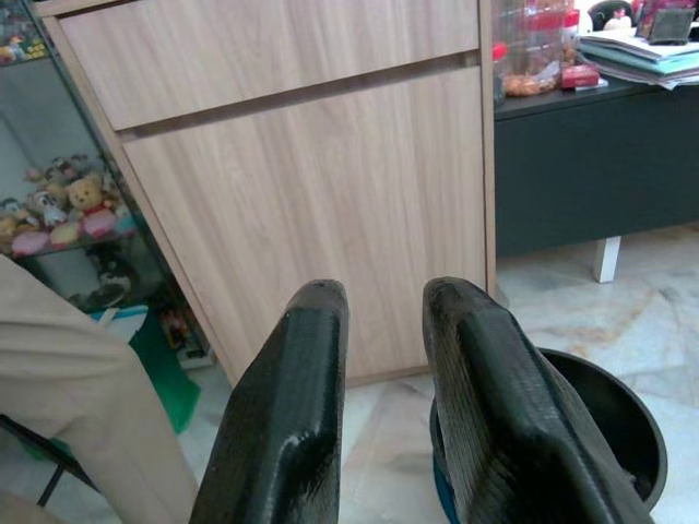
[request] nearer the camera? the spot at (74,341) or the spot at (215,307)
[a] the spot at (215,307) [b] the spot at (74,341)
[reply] b
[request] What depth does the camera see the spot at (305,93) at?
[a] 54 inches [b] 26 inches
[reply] b
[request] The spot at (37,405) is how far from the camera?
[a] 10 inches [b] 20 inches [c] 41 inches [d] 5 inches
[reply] b
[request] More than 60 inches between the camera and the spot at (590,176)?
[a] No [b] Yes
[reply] a
